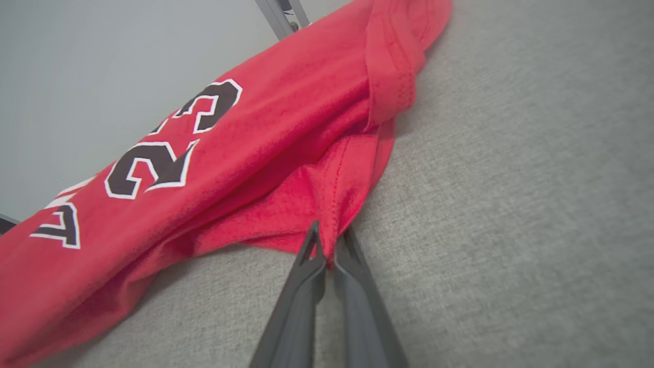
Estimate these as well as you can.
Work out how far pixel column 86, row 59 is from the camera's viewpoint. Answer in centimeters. Pixel column 86, row 59 sits about 47.6 cm away.
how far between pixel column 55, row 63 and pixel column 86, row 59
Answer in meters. Roughly 0.063 m.
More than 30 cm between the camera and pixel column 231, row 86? no
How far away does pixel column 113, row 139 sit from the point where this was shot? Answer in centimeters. Looks like 59.4 cm.
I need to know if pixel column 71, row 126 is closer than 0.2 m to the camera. no
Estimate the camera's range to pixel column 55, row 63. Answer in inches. Close to 18.5 in.
